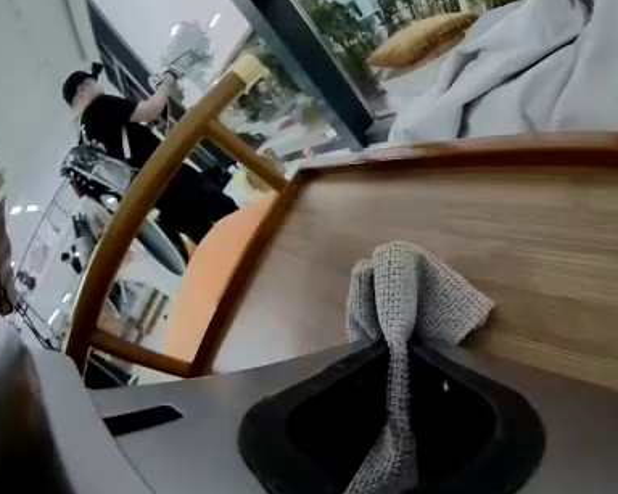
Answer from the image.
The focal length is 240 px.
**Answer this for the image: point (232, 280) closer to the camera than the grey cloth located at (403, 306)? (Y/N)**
N

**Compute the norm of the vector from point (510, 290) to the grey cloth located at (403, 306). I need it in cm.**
4.7

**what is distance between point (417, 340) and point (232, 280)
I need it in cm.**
21.7

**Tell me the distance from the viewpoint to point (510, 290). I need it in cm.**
7.6

